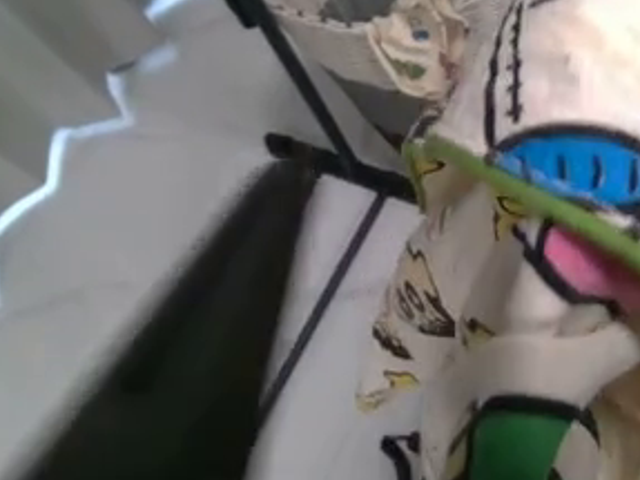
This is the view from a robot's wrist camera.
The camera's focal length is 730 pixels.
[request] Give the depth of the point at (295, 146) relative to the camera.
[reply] About 1.393 meters.
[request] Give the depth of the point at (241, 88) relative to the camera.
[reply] About 1.528 meters.
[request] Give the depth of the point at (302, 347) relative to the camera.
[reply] About 1.235 meters.
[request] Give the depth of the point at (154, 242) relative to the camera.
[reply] About 1.437 meters.
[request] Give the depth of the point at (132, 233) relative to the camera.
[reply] About 1.459 meters.
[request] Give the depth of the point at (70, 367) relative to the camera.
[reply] About 1.381 meters.
